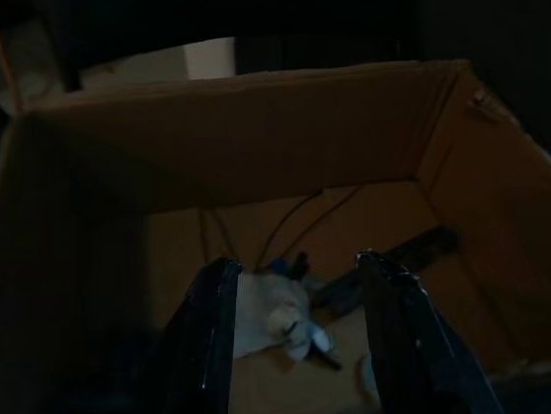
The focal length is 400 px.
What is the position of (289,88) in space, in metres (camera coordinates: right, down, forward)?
(0.014, -0.112, 0.383)

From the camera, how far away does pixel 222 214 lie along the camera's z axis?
48.4cm

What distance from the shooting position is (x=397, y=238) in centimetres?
47.3

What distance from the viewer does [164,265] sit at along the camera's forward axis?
43.8 centimetres

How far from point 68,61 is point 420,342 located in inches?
18.41

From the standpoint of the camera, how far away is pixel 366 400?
1.198ft

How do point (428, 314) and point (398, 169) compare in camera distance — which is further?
point (398, 169)

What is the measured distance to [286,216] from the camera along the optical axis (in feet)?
1.597

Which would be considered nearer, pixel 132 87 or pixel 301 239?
pixel 132 87

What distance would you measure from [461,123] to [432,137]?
0.049m

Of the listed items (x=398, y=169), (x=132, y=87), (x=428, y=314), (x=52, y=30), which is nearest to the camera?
(x=428, y=314)

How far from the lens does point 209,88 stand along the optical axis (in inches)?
14.56

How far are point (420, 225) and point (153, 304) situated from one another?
0.319m

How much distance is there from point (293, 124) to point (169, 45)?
0.554 feet

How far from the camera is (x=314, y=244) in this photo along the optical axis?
466 millimetres

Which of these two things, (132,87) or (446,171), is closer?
(132,87)

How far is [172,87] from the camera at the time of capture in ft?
1.199

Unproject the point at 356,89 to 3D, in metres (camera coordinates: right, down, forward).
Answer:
(0.081, -0.116, 0.401)

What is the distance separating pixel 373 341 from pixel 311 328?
0.313m

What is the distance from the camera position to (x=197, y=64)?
0.746 metres

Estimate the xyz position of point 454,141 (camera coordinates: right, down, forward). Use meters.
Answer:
(0.196, -0.071, 0.441)

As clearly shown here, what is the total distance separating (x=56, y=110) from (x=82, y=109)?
22 mm

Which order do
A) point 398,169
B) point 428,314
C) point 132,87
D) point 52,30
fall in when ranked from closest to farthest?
1. point 428,314
2. point 132,87
3. point 52,30
4. point 398,169
